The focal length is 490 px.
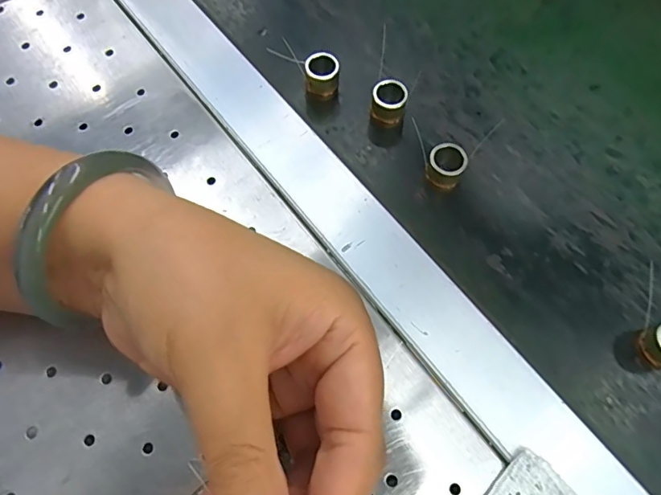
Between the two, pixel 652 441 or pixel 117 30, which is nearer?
pixel 652 441

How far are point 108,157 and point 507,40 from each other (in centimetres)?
26.1

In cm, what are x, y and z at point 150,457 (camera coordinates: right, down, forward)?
(-8.1, 9.5, 22.2)

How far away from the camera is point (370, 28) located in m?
0.315

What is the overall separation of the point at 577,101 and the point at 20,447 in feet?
1.150

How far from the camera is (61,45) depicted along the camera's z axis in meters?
0.300

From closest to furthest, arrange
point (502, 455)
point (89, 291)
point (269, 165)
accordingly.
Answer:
point (89, 291), point (502, 455), point (269, 165)

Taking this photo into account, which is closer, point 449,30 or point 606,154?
point 606,154

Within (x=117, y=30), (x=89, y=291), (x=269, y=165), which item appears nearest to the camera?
(x=89, y=291)

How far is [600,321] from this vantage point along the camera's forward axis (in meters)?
0.247

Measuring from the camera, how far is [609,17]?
31.5 cm

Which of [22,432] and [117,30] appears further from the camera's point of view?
[117,30]

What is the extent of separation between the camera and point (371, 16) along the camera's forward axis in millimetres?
317

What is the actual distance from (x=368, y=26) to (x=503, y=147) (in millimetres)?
118

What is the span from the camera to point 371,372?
0.501 ft

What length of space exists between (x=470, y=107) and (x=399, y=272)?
11.9 centimetres

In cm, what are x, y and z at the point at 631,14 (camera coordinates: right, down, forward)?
(19.5, -15.1, 31.6)

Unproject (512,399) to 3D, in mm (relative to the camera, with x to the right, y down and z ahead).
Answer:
(84, 70, 226)

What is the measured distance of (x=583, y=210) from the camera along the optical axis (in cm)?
27.0

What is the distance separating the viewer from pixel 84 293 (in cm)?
17.6

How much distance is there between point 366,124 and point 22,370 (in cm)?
22.2

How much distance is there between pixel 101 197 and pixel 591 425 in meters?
0.230

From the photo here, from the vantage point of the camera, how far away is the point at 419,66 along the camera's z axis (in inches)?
12.07
